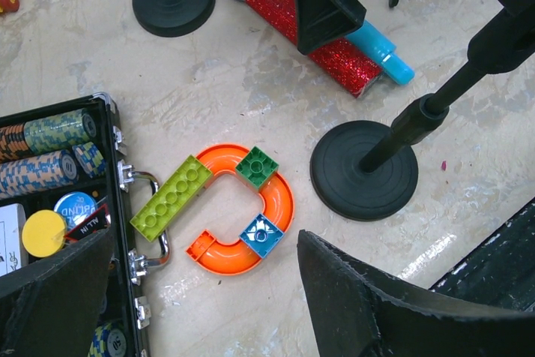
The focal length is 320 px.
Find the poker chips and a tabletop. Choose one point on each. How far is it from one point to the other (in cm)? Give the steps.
Poker chips: pixel (12, 169), depth: about 33.9 cm
Tabletop: pixel (237, 90), depth: about 38.6 cm
Offset across the image: about 25.9 cm
Depth offset = 38.6 - 33.9 = 4.7 cm
Distance = sqrt(offset across the image^2 + depth offset^2) = sqrt(25.9^2 + 4.7^2) = 26.3 cm
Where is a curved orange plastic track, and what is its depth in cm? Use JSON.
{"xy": [283, 206], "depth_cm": 33.6}
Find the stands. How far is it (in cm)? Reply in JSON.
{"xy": [364, 170], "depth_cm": 33.0}
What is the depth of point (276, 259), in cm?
33.6
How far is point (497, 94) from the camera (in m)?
0.354
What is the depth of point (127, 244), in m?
0.318
